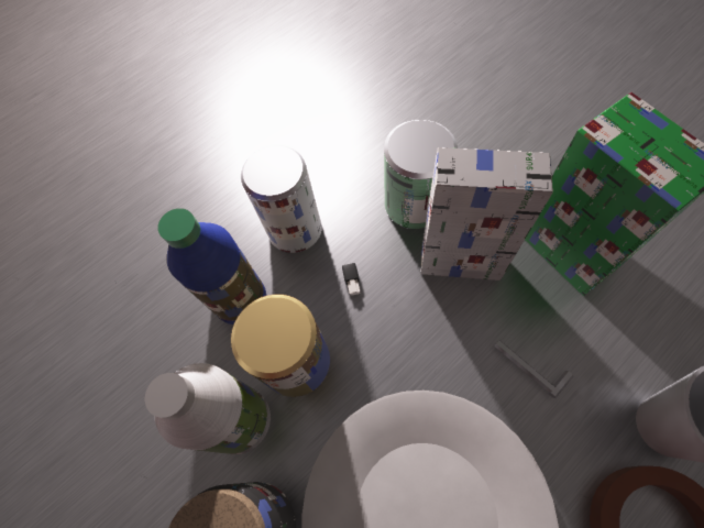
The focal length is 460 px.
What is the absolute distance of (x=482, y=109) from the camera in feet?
2.007

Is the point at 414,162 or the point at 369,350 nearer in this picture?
the point at 414,162

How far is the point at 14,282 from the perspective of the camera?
1.816 feet

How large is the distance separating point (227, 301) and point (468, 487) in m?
0.287

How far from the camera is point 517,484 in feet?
1.366

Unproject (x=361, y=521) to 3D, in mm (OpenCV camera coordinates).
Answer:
(9, 236, 420)

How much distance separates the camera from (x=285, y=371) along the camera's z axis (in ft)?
1.235

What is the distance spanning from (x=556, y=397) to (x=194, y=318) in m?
0.392

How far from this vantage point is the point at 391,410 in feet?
1.469

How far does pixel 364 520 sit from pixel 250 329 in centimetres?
20.7

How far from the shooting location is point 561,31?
660 mm

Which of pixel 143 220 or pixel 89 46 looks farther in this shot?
pixel 89 46

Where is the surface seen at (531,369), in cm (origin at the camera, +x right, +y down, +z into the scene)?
(18.1, 10.6, 46.1)

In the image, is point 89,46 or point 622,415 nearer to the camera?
point 622,415

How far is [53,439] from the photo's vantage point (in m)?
0.474

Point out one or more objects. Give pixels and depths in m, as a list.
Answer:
- bottle (209, 264): 0.394 m
- can (283, 197): 0.435 m
- box (482, 210): 0.384 m

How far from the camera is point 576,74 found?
625 mm

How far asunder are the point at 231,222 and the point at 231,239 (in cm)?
15.8
